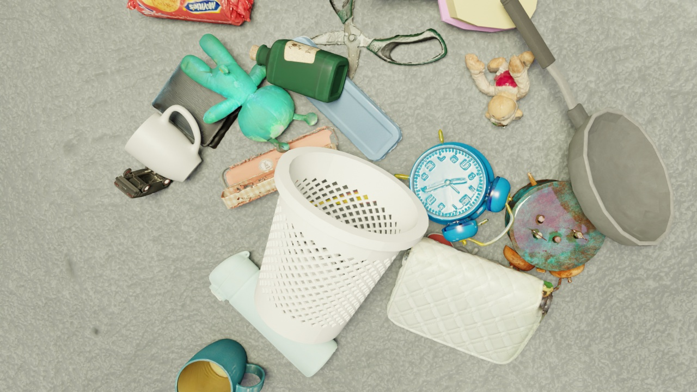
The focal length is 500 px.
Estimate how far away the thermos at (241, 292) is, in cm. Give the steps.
Edges: (220, 263), (321, 367)
Physical size across the line of sight ≈ 21.3 cm
Size in the image = √((321 − 220)² + (367 − 263)²) = 145 px
Depth = focal length × physical size ÷ size in the image = 500 × 21.3 ÷ 145 = 73.4 cm
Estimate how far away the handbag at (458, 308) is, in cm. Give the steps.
Edges: (396, 278), (537, 328)
Physical size across the line of sight ≈ 20.3 cm
Size in the image = √((537 − 396)² + (328 − 278)²) = 150 px
Depth = focal length × physical size ÷ size in the image = 500 × 20.3 ÷ 150 = 67.7 cm
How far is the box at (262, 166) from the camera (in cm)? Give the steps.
Edges: (220, 195), (337, 145)
Physical size across the line of sight ≈ 18.4 cm
Size in the image = √((337 − 220)² + (195 − 145)²) = 127 px
Depth = focal length × physical size ÷ size in the image = 500 × 18.4 ÷ 127 = 72.4 cm
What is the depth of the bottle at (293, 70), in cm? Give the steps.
Edges: (250, 51), (344, 83)
Physical size across the line of sight ≈ 13.4 cm
Size in the image = √((344 − 250)² + (83 − 51)²) = 99 px
Depth = focal length × physical size ÷ size in the image = 500 × 13.4 ÷ 99 = 67.7 cm
